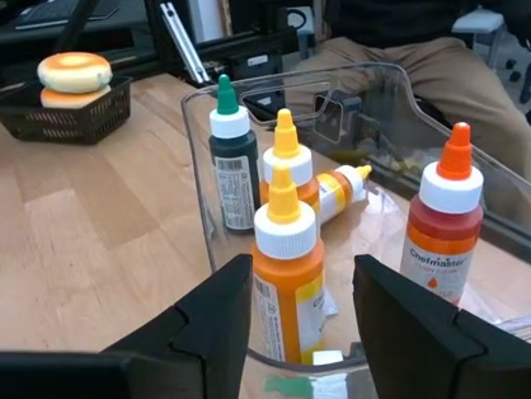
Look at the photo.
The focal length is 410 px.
What depth does the camera see the orange bottle seen at (289, 154) at? Measure in inches. Just the number.
Answer: 8.7
how long is the doughnut seen at (74, 71) actually, not in the image
Measure in inches. Just the number.
Answer: 3.3
how far away is the doughnut seen at (74, 71) from the camera in this shot
Measure in inches. Just the number.
Answer: 19.4
Give the depth of the small black basket seen at (79, 126) relative to the camera. Measure in inches. Just the number.
Answer: 19.6
